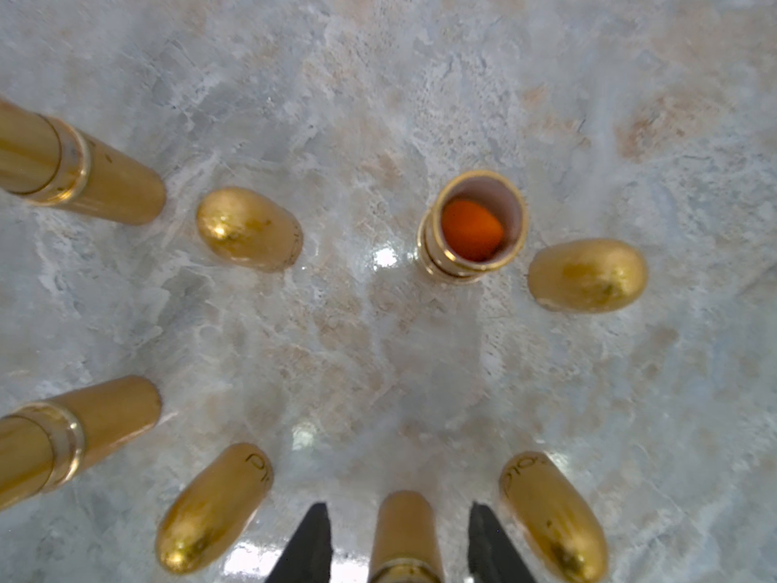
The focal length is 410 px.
Query: hand lined up w/ the uncapped tubes at 474,227 to within 3 cm? Yes or no?
Result: no
Query: I'm trying to aim at the lipstick tube at 407,560 — tell me the sideways and up/down shift. I need it in cm.
Result: 0.0 cm to the left and 0.7 cm down
Query: Along the tool's pointing axis, how far past the tip is the uncapped tubes at 474,227 (cm)?
Result: approximately 0.9 cm
